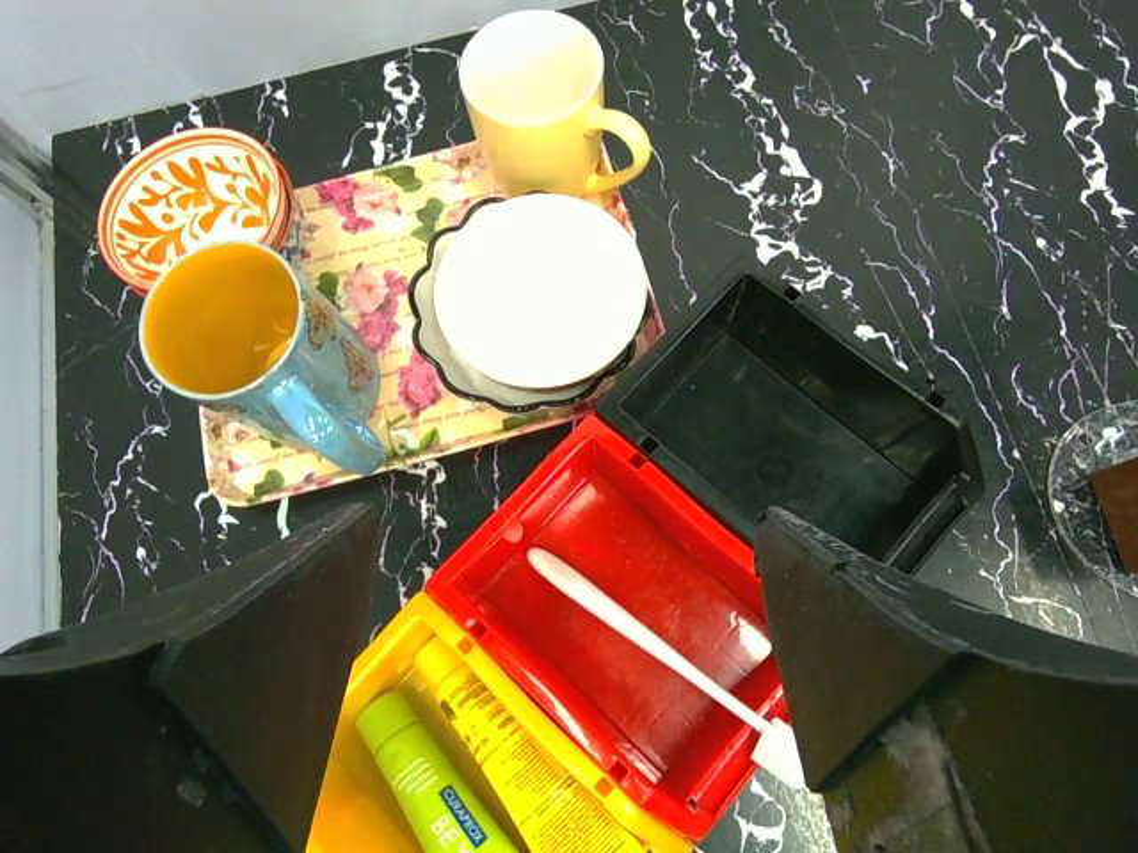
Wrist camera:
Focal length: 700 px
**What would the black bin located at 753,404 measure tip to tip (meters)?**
0.177 m.

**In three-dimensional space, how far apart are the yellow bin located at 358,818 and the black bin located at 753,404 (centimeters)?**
31.7 cm.

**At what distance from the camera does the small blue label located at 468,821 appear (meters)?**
0.338 m.

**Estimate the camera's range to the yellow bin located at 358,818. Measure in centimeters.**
35.3 cm.

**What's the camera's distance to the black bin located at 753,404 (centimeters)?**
42.4 cm.

